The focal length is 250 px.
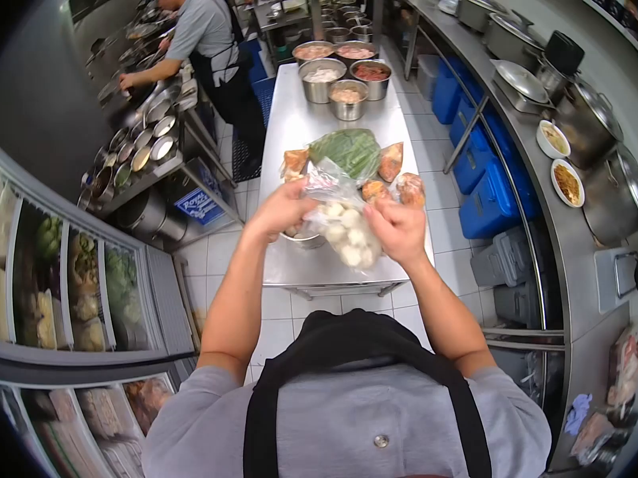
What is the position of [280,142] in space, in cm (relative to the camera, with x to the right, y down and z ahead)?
(-40.1, -96.8, 232.6)

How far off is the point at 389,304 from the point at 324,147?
1064 millimetres

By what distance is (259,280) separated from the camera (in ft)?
1.255

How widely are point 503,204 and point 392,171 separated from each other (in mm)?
713

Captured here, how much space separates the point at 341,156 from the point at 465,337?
1.729 feet

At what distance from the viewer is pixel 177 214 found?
1.452 meters

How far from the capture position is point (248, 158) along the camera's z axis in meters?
1.796

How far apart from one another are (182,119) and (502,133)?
157.9 centimetres

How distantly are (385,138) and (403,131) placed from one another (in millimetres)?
75

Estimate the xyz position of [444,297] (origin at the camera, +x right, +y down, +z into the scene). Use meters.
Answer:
(0.196, 0.095, 0.342)

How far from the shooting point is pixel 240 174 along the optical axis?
5.874 ft

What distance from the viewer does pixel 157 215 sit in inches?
51.18

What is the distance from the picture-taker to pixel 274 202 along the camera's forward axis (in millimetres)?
357

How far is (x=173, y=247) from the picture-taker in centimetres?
160.6

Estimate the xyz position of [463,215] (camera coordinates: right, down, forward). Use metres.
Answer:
(0.984, -0.156, 1.467)

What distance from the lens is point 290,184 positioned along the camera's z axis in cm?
38.4

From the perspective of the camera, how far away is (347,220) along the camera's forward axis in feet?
1.193

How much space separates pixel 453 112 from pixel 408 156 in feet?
3.978
